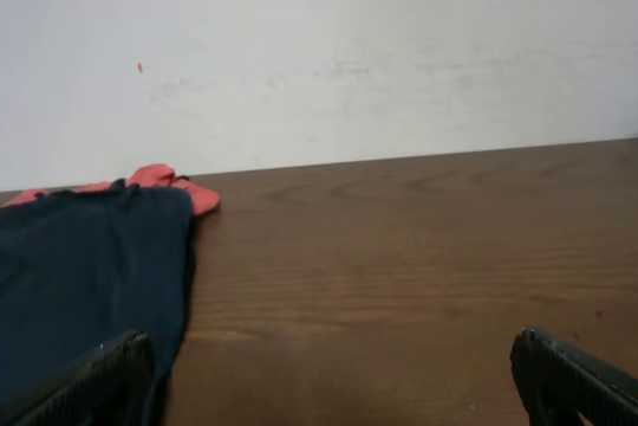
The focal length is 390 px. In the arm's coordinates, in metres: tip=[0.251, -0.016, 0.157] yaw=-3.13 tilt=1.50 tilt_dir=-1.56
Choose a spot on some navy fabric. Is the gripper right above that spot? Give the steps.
Navy fabric: pixel (69, 260)
Spot straight below the gripper: below the picture
Offset right in the picture: about -0.255 m
Offset up in the picture: about 0.227 m
Picture right, in the arm's axes = (cos(yaw), sin(yaw)) = (cos(-3.13), sin(-3.13)) = (-1.000, -0.012)
Picture up, in the arm's axes = (-sin(yaw), cos(yaw)) = (0.012, -1.000)
Move = offset right * picture right + offset up * picture up = -0.255 * (-1.000, -0.012) + 0.227 * (0.012, -1.000) = (0.258, -0.224) m
Target = tip + move = (0.251, -0.016) + (0.258, -0.224) = (0.509, -0.240) m
Distance to move = sqrt(0.258^2 + (-0.224)^2) = 0.342 m
Lined up (within 0.02 m)? 0.342 >= 0.02, so no
